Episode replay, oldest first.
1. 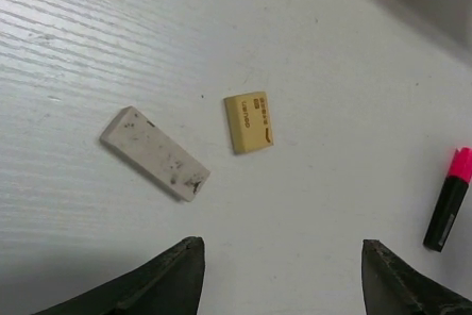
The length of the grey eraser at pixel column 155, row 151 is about 5.5 centimetres.
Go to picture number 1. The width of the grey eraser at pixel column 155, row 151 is 2.1 centimetres.
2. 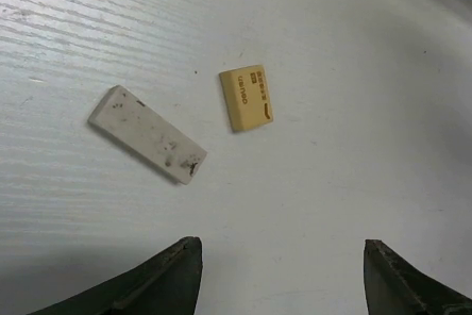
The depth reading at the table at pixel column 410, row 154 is 35.0 centimetres.
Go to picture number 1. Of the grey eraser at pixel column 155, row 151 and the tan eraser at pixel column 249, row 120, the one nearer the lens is the grey eraser.
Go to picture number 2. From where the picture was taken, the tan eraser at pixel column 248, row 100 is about 22.6 centimetres away.
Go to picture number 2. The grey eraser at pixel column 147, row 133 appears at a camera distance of 19.5 centimetres.
